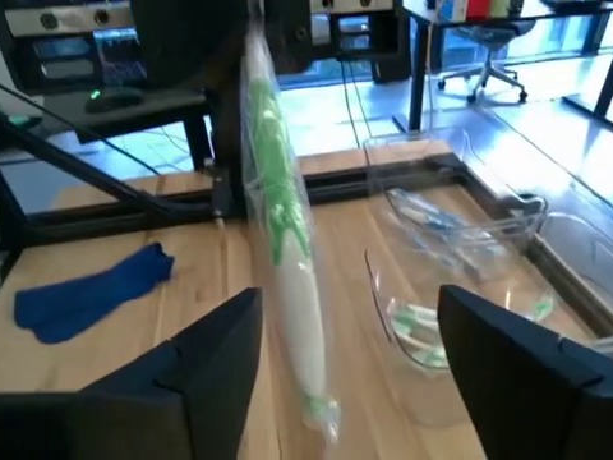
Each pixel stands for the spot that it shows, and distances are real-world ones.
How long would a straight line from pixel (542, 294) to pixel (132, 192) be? Around 594 millimeters
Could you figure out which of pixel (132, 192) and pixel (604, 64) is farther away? Pixel (604, 64)
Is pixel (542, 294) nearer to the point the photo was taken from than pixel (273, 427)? No
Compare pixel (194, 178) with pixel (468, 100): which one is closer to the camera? Pixel (194, 178)
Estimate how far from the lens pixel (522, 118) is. Around 3043 millimeters
